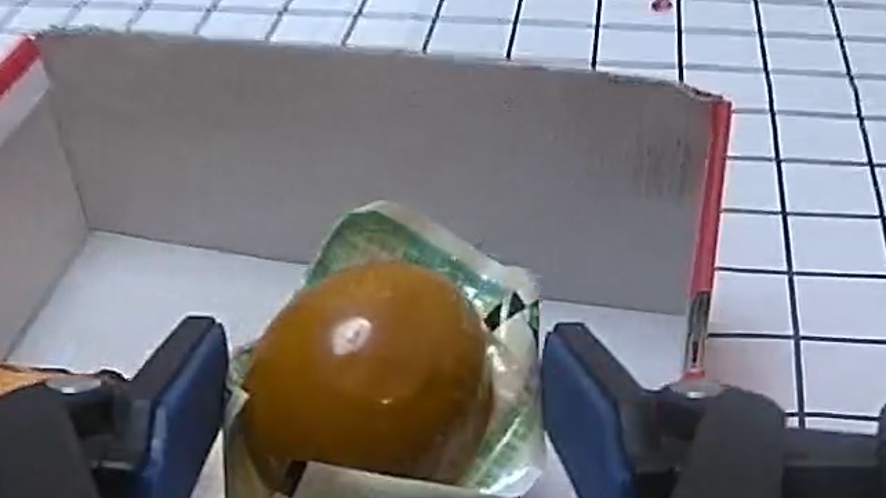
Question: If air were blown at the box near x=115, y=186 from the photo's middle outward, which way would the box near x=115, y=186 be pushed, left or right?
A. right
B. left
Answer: B

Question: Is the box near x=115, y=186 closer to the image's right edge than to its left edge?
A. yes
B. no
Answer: B

